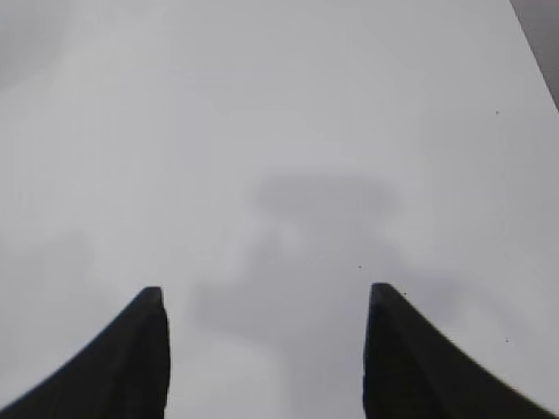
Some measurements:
Seen from the camera, point (325, 86) lies at a depth of 49.2cm.
The front-to-back separation from point (259, 332) back to point (186, 41) is 15.6cm.
Of point (520, 294) and point (156, 402), the one with the larger depth is point (520, 294).
